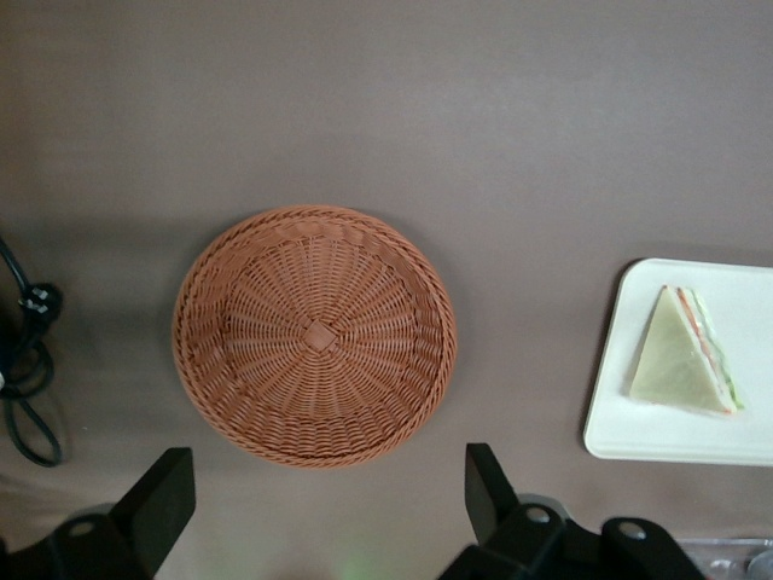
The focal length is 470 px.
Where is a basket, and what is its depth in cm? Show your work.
Position in the image: (315, 331)
Endpoints: (174, 336), (455, 336)
Span in pixels = 455 - 174 = 281 px
Physical span ~ 29.1 cm
Distance = focal length * physical span / span in pixels = 470 * 29.1 / 281 = 48.7 cm
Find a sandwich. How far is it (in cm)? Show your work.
Position in the image: (683, 371)
Endpoints: (684, 406), (703, 304)
Span in pixels = sqrt((703 - 684)**2 + (406 - 304)**2) = 104 px
Physical span ~ 13.5 cm
Distance = focal length * physical span / span in pixels = 470 * 13.5 / 104 = 61.0 cm
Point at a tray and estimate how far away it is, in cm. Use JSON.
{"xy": [626, 428], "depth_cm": 60.6}
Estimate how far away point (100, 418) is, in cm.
56.2
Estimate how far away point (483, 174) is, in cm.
50.4
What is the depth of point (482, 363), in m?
0.570
